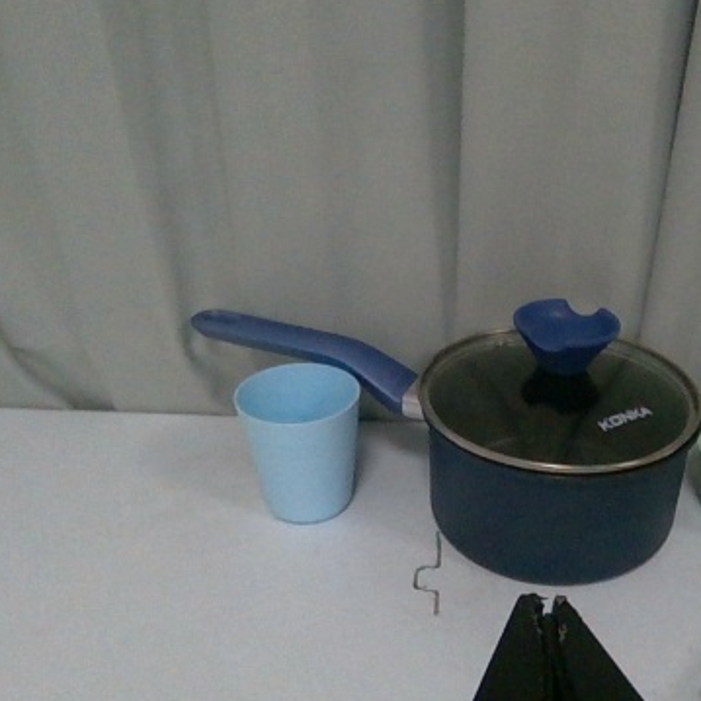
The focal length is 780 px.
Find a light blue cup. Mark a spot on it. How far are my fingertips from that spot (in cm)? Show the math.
Where the fingertips would meet: pixel (524, 601), depth ≈ 10.2 cm
Light blue cup: pixel (297, 407), depth ≈ 51.8 cm
Ahead = object depth − fingertip depth = 51.8 − 10.2 = 41.6 cm
Right of the fingertips ≈ -11.4 cm
Down from the fingertips ≈ -4.1 cm
Straight-line distance = √(ahead² + right² + down²) = √(41.6² + (-11.4)² + (-4.1)²) = 43.3 cm
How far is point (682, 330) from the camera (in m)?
0.538
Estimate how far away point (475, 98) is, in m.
0.443
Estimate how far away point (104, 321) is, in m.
0.547
